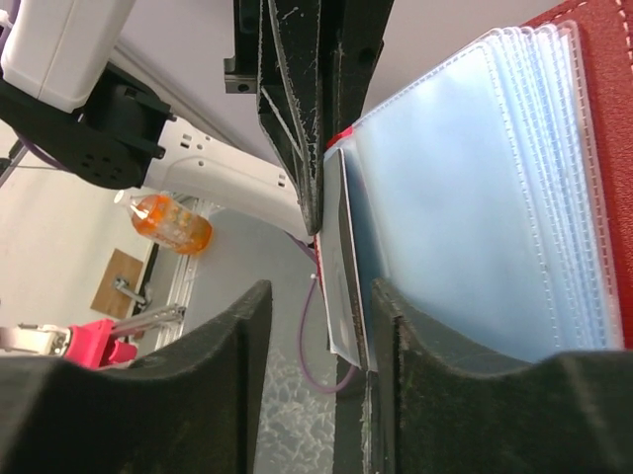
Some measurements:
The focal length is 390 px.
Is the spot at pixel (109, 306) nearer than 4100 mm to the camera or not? Yep.
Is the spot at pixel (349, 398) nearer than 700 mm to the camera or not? Yep.
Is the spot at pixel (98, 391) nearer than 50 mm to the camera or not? Yep.
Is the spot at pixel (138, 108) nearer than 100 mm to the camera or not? Nope.
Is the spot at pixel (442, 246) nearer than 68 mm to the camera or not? Nope.
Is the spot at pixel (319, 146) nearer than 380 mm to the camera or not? Yep.
